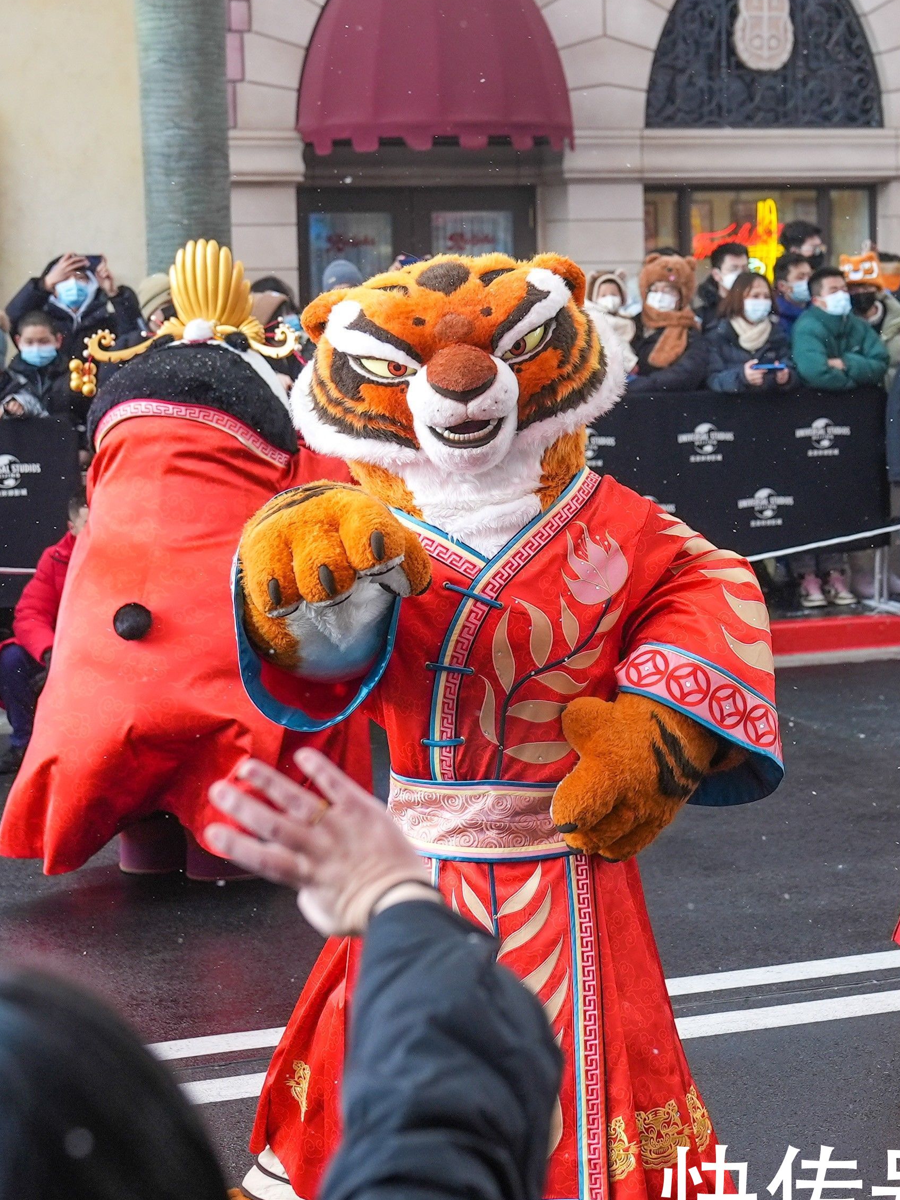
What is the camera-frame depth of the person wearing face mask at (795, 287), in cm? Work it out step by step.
Edge pixels: (796, 252), (790, 333)
Actual size across the view ≈ 42.3 cm
Apparent size = √((796 − 790)² + (333 − 252)²) = 81 px
Focal length ≈ 2110 px
Distance = focal length × actual size / apparent size = 2110 × 42.3 / 81 = 1101.9 cm
